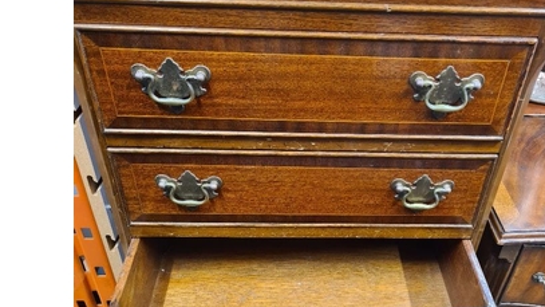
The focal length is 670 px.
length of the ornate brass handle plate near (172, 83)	8.8 cm
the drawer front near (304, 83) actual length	53.2 cm
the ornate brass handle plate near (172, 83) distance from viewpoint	80.6 cm
